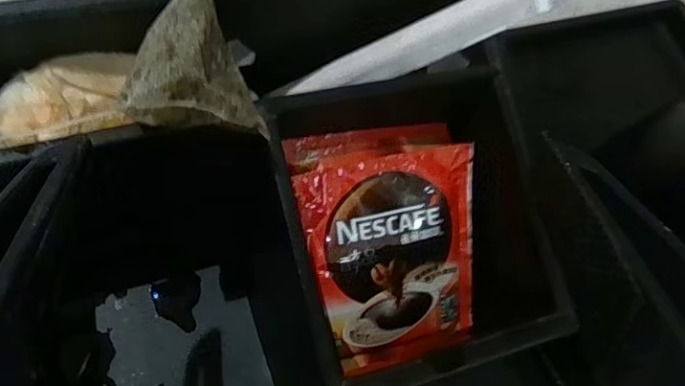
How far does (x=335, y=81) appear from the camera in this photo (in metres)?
0.203

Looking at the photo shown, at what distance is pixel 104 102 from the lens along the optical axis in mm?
163

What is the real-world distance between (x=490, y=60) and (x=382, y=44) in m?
0.034

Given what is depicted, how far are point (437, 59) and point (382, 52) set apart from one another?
1.8 centimetres

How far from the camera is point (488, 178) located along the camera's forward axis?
206mm

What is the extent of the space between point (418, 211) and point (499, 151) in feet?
0.102

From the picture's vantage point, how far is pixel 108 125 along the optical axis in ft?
0.480

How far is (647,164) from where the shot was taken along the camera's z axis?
224 millimetres

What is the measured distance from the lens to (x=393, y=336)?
0.214 m

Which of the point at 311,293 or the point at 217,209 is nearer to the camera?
the point at 311,293

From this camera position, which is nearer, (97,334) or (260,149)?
(260,149)

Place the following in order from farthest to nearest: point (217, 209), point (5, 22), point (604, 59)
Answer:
point (604, 59) > point (217, 209) > point (5, 22)

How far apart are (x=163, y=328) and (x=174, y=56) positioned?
102mm

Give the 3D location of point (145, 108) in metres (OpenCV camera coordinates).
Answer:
(-0.046, -0.020, 0.140)

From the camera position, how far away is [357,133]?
0.197 meters

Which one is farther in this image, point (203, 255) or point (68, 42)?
point (203, 255)

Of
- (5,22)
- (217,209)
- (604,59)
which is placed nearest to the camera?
(5,22)

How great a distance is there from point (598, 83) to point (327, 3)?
0.608 ft

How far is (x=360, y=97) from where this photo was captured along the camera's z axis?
0.181 meters

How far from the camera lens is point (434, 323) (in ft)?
0.721

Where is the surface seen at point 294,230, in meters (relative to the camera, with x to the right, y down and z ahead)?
(-0.013, 0.010, 0.160)

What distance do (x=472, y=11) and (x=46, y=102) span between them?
129mm

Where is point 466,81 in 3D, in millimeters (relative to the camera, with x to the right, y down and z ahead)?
(37, -34, 195)
